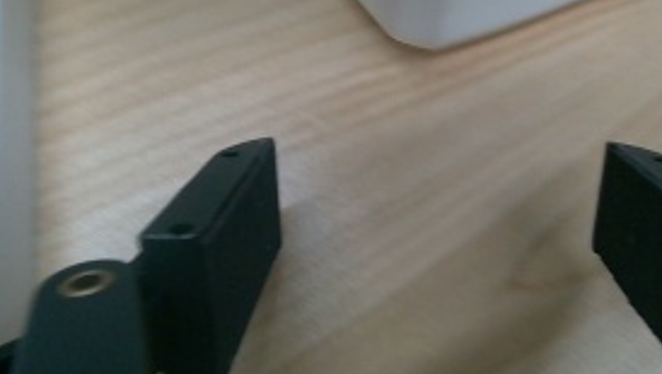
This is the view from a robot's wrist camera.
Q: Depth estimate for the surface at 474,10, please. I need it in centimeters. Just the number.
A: 11.1
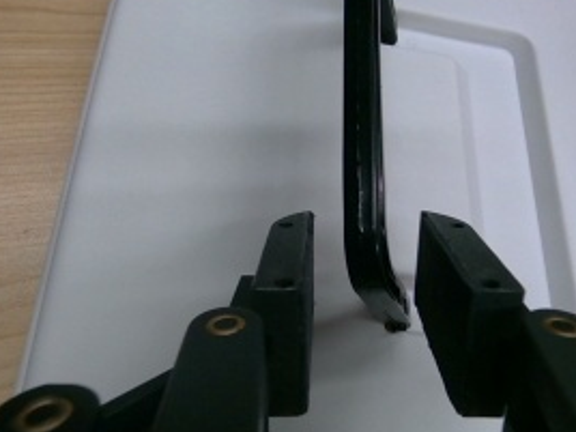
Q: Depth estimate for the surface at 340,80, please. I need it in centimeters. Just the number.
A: 14.9
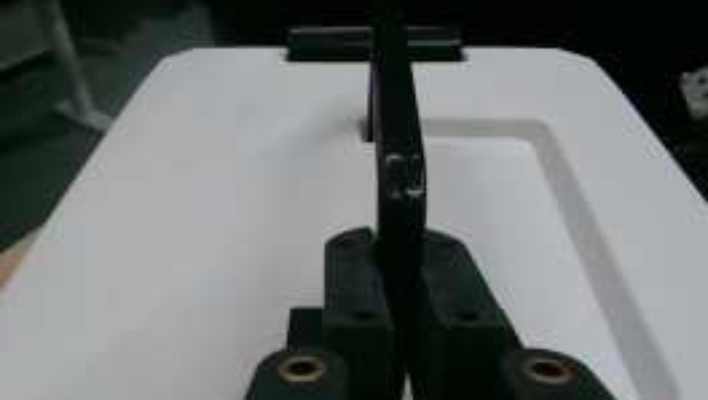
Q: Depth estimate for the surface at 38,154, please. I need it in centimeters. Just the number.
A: 169.2
